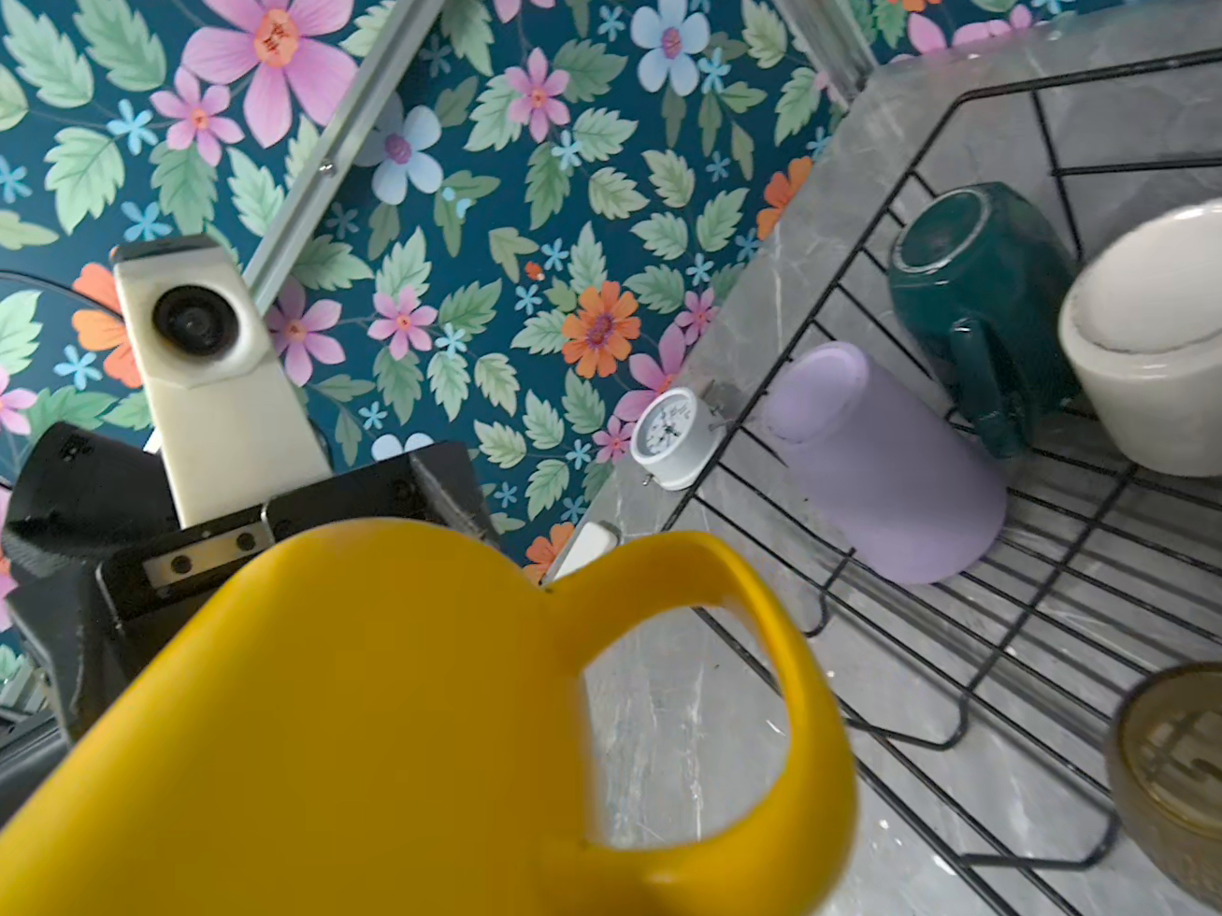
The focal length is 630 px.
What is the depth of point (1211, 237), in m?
0.252
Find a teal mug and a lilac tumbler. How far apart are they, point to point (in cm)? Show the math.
Teal mug: pixel (978, 283), depth ≈ 30.8 cm
Lilac tumbler: pixel (884, 469), depth ≈ 31.1 cm
Difference in the image plane ≈ 9.6 cm
Depth difference = 31.1 − 30.8 = 0.3 cm
Total distance = √(difference in the image plane² + depth difference²) = √(9.6² + 0.3²) = 9.6 cm
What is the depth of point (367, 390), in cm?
66.7
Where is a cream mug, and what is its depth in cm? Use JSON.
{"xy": [1220, 331], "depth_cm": 23.7}
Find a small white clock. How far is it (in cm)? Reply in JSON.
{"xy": [668, 435], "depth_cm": 60.1}
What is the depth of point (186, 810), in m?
0.060
